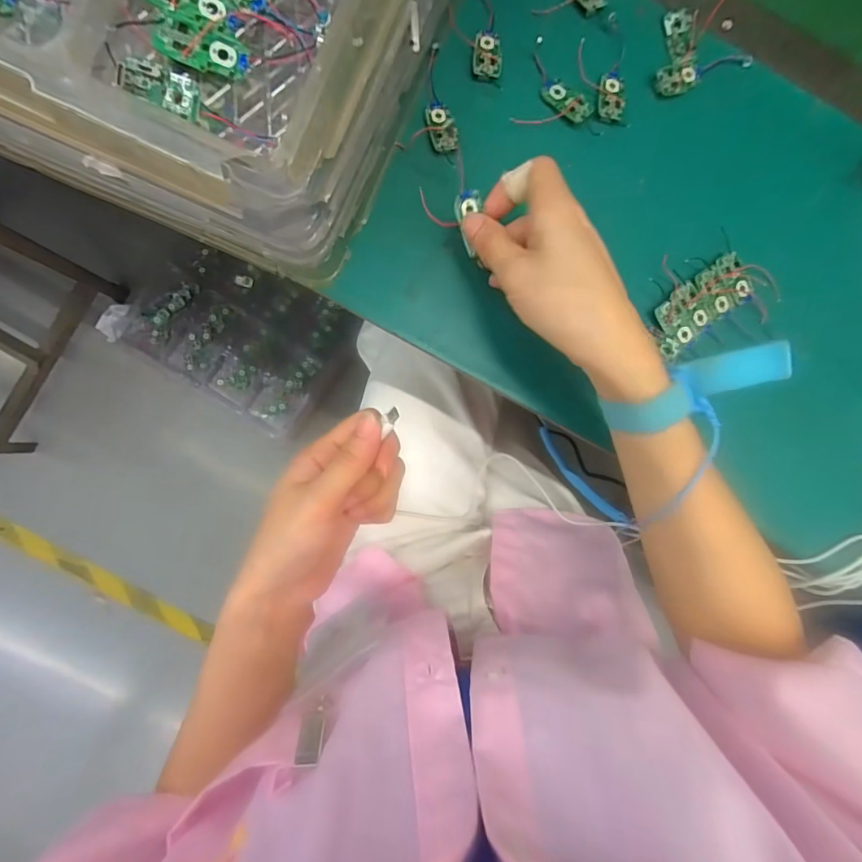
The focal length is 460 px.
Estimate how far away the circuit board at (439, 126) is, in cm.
31.5
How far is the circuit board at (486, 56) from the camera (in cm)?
31.9
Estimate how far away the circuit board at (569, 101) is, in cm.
32.0
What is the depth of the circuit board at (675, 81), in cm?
32.5
